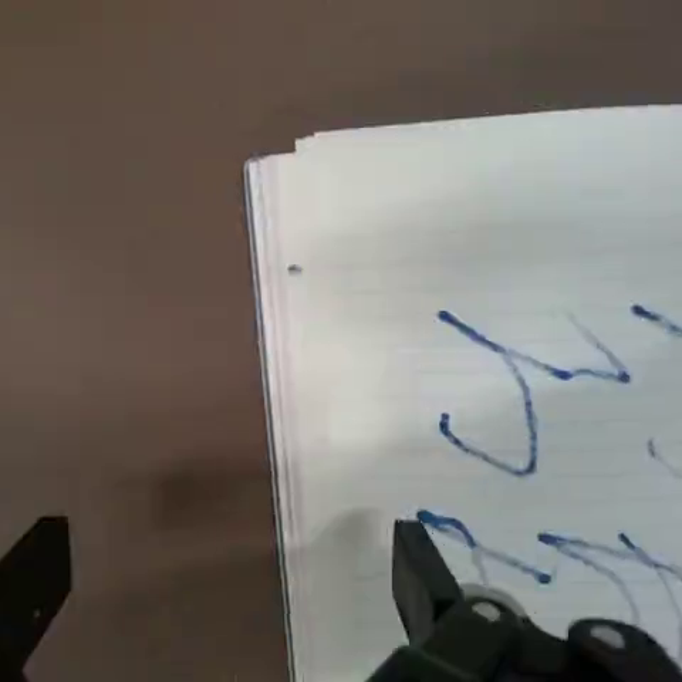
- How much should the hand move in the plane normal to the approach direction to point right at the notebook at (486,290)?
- right 7.2 cm, up 6.7 cm
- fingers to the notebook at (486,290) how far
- ~9.9 cm
